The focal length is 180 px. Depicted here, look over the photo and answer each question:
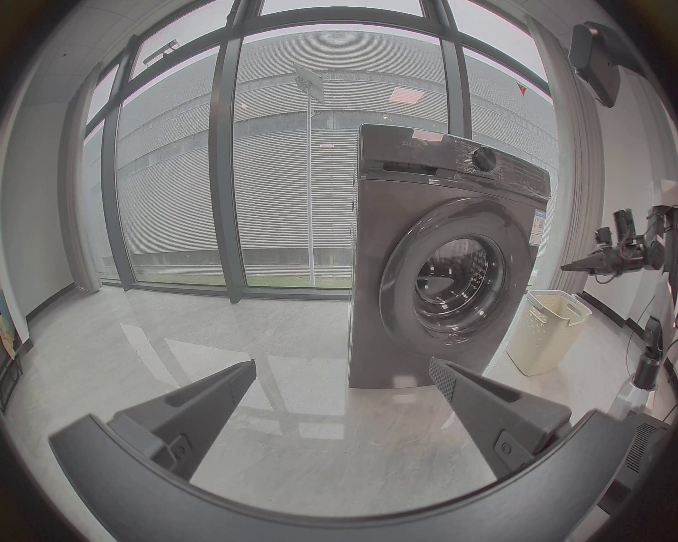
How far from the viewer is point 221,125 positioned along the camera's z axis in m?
0.794

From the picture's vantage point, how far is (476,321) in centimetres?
48.9

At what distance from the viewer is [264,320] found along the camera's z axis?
3.409 feet

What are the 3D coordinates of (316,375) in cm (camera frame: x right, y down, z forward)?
(-9.1, 43.9, 69.4)

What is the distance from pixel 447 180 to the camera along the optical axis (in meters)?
0.340

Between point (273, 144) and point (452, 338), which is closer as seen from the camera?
point (452, 338)

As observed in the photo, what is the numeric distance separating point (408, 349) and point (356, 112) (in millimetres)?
1238

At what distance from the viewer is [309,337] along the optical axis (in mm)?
910

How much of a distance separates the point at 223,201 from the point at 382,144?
3.416ft

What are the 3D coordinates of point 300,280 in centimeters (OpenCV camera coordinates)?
(-27.5, 7.9, 130.2)

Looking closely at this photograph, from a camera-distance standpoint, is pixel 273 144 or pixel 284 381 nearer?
pixel 284 381

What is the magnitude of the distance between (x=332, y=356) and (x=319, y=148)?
1139 millimetres

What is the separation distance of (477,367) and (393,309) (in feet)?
1.767

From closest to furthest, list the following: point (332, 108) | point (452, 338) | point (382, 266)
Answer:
point (382, 266)
point (452, 338)
point (332, 108)

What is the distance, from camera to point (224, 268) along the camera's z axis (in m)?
1.103

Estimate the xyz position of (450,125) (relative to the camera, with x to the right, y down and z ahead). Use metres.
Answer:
(0.715, -0.919, 0.859)

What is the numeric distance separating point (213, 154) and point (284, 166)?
0.439 metres

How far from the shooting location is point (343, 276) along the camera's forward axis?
128.5 centimetres

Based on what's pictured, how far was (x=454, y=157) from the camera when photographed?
31.8cm

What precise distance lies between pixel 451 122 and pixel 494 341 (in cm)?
124.7

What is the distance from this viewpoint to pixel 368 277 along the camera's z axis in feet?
1.459

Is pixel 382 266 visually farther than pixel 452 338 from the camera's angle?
No

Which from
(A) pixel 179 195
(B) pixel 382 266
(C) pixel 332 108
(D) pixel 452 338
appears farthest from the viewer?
(A) pixel 179 195
